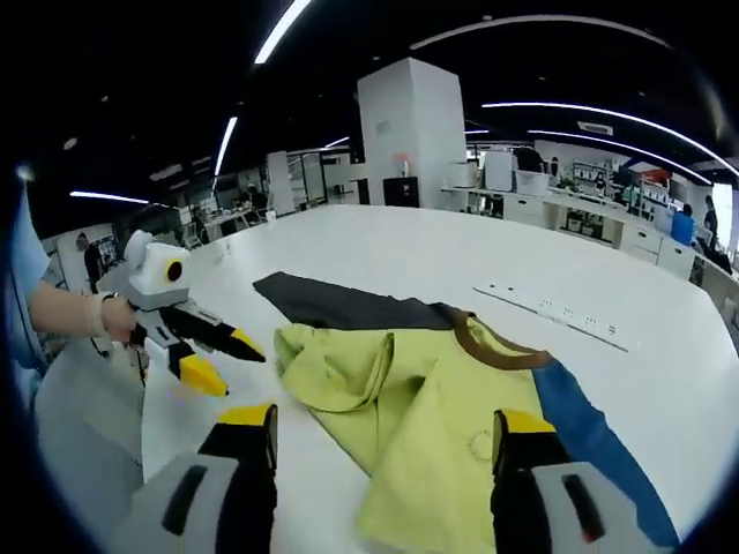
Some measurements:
1. Which one is deeper in the image, the brown collar near [472, 343] or the surface at [473, 477]?
The brown collar near [472, 343].
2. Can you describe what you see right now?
A yellow-green shirt with a brown collar, one dark grey sleeve and one blue sleeve lies on a large white table in an open office, with black, yellow-tipped gripper jaws at the bottom and a person holding another gripper on the left.
3. Distance of the long white power strip near [554, 314] from camera < 17 cm? (Y/N)
N.
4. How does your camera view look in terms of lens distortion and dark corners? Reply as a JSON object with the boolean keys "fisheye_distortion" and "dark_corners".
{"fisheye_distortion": true, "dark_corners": true}
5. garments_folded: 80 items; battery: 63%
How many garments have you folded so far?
80 items
